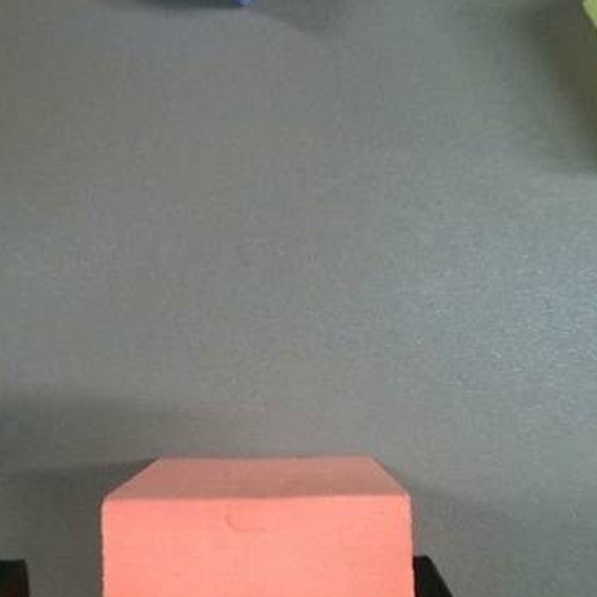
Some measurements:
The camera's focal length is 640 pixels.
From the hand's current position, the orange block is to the right.
